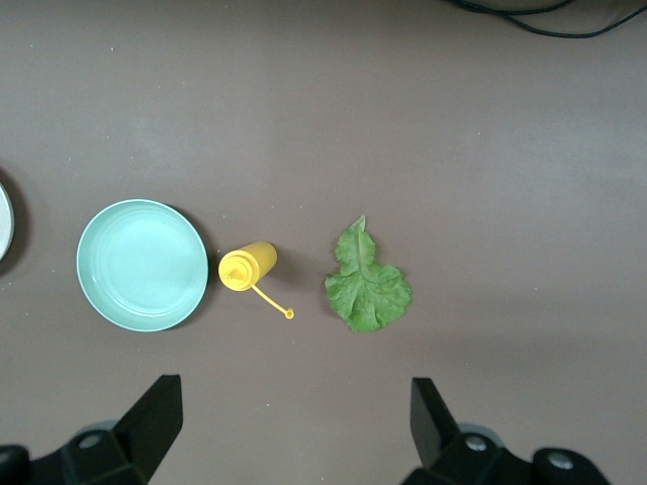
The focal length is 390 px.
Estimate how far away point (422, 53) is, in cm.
55.0
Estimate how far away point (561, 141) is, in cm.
55.7
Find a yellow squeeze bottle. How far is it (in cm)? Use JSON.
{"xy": [246, 265], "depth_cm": 44.0}
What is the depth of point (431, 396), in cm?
13.0
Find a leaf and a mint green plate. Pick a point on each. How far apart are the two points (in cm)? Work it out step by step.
Leaf: pixel (369, 293), depth: about 57.9 cm
Mint green plate: pixel (143, 267), depth: about 59.4 cm
Gap in the image plane: about 34.5 cm
Depth gap = 59.4 - 57.9 = 1.5 cm
Total distance = sqrt(gap in the image plane^2 + depth gap^2) = sqrt(34.5^2 + 1.5^2) = 34.5 cm
